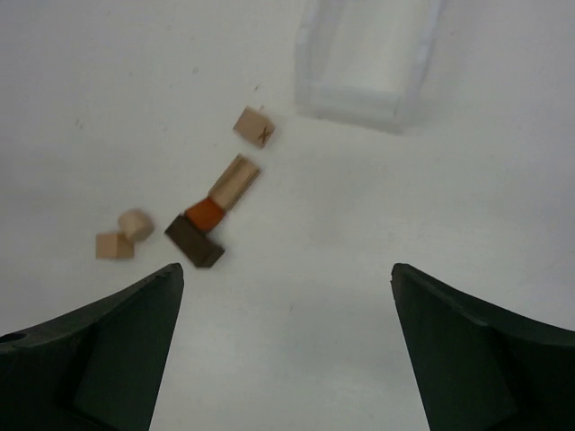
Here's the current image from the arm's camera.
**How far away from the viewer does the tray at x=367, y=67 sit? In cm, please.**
37cm

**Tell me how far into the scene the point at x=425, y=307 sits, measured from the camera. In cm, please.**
11cm

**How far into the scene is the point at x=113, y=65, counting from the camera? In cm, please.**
46cm

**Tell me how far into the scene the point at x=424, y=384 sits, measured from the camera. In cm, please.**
12cm

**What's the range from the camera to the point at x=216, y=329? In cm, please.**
39cm

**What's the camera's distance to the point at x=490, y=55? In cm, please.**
35cm

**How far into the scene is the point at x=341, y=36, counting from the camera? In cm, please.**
39cm

